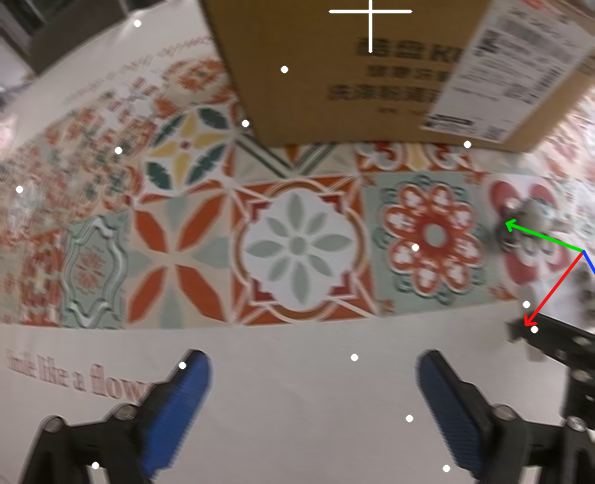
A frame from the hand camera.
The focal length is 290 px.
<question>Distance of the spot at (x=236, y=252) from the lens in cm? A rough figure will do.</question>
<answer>approximately 19 cm</answer>
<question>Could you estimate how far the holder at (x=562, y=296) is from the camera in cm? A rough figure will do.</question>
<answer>approximately 12 cm</answer>
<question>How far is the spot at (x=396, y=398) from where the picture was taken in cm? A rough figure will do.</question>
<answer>approximately 15 cm</answer>
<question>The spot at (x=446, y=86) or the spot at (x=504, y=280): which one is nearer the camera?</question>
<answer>the spot at (x=446, y=86)</answer>
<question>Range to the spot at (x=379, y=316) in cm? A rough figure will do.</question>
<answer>approximately 16 cm</answer>
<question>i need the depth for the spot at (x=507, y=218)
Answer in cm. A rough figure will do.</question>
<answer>approximately 17 cm</answer>
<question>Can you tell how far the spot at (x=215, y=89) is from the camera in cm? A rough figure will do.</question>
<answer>approximately 24 cm</answer>
